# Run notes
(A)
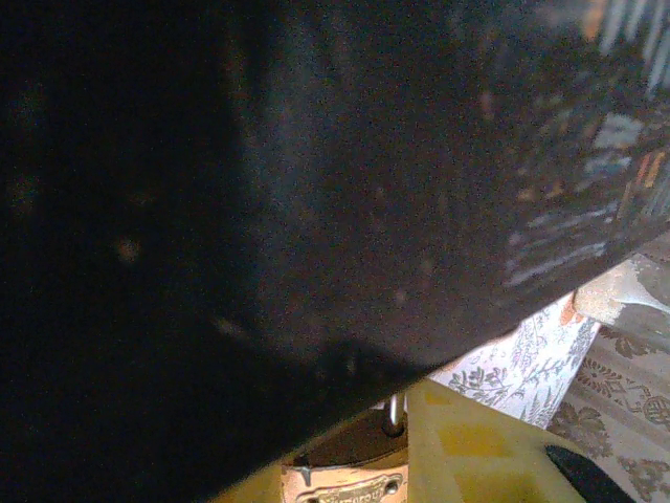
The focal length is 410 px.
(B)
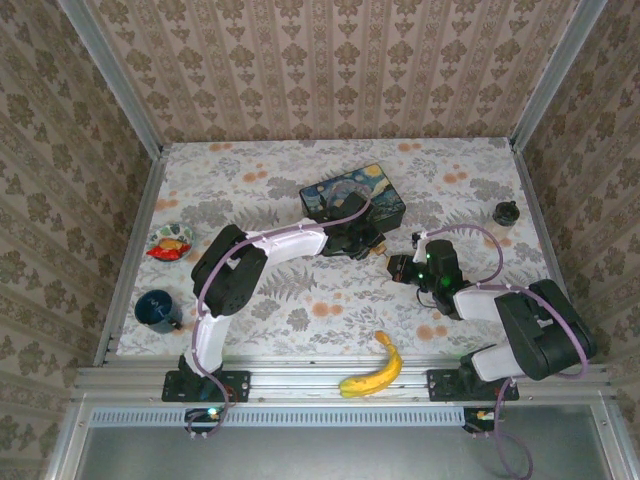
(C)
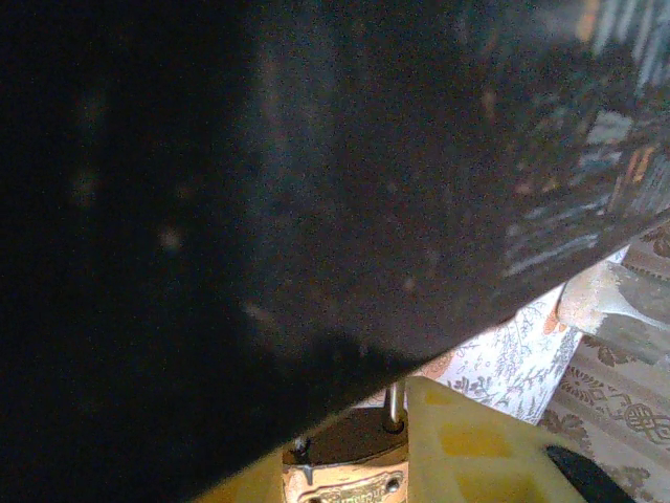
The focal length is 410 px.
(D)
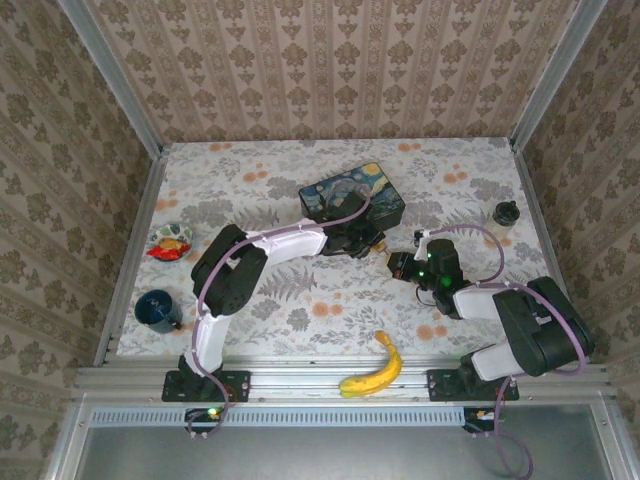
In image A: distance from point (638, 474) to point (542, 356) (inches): 9.3
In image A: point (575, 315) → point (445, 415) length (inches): 14.0
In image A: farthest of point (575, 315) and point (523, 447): point (575, 315)
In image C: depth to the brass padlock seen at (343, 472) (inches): 3.3
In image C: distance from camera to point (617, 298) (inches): 12.4
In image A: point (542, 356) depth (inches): 13.8
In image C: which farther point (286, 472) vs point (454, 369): point (454, 369)
